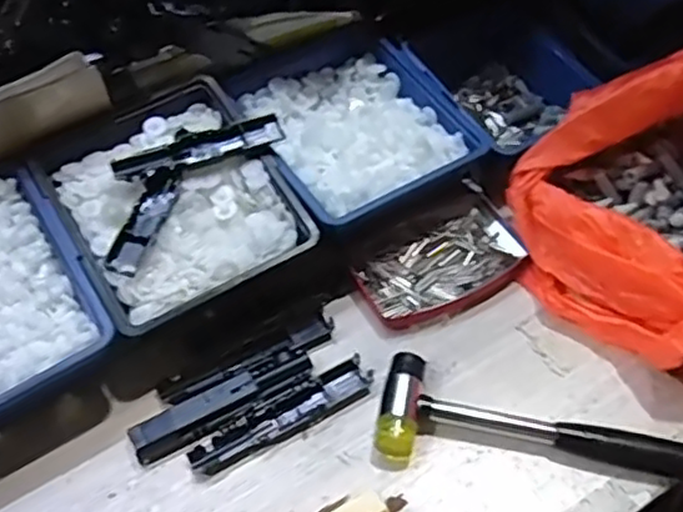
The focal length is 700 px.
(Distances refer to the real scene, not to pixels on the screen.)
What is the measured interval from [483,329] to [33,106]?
13.68 inches

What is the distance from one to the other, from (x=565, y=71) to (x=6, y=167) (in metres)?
0.438

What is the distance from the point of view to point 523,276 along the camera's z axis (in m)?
0.496

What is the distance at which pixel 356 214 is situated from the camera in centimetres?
48.6

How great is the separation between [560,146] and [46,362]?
35.9 cm

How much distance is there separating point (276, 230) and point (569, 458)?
228mm

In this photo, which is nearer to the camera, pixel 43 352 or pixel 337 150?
pixel 43 352

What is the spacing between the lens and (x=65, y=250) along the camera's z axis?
44.0 centimetres

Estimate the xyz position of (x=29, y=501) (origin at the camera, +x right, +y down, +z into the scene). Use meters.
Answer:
(-0.184, 0.144, 0.413)

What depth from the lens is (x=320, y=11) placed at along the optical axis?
517 mm

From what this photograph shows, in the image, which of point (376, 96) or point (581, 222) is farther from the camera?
point (376, 96)

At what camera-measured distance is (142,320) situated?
43.1 cm

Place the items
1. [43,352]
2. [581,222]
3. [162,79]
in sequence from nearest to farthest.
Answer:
[43,352], [581,222], [162,79]

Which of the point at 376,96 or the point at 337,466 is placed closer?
the point at 337,466

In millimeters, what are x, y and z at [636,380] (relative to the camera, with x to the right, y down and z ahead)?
(184, 77, 448)

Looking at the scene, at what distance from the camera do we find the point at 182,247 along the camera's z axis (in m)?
0.464

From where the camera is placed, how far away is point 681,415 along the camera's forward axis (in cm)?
43.5

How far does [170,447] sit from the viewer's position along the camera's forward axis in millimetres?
427

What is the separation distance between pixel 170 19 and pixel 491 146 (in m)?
0.247

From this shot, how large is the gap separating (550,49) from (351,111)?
0.181 meters

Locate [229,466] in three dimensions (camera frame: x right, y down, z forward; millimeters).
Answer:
(-67, 125, 421)

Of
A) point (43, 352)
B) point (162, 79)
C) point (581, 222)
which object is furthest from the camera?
point (162, 79)

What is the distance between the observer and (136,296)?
0.441m
